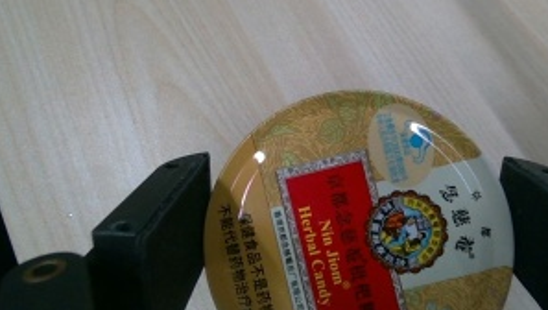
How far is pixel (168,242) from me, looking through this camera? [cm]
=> 7.1 cm.
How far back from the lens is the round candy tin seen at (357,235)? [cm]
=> 7.5 cm.
